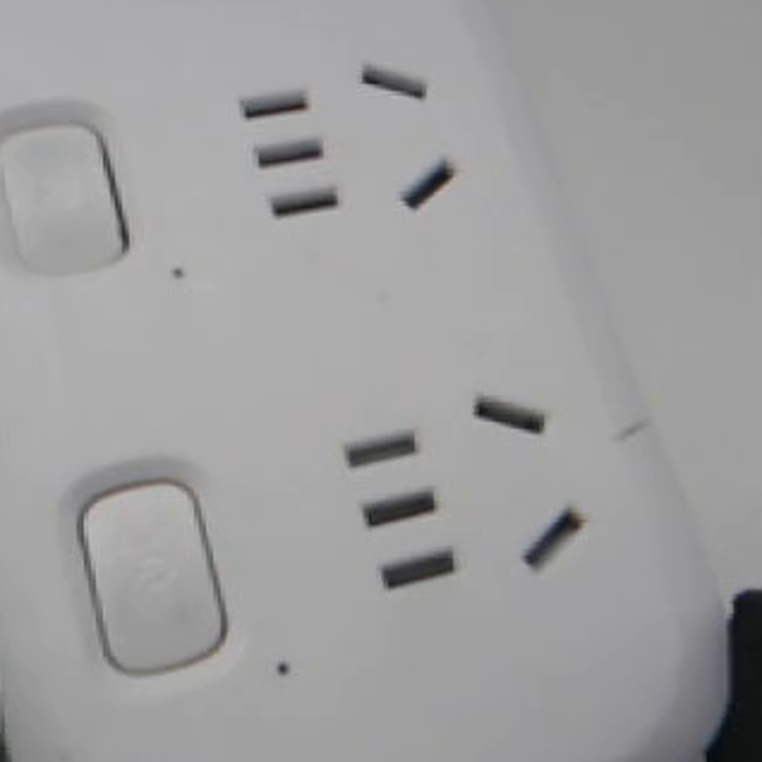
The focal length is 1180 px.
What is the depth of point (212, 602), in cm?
9.9
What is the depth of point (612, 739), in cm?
9.9
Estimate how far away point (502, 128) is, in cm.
11.9
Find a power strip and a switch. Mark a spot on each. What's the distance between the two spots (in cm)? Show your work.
Power strip: pixel (353, 614), depth ≈ 9.9 cm
Switch: pixel (147, 547), depth ≈ 10.0 cm
Difference across the image ≈ 1.8 cm
Depth difference = 10.0 - 9.9 = 0.1 cm
Distance = √(difference across the image² + depth difference²) = √(1.8² + 0.1²) = 1.8 cm
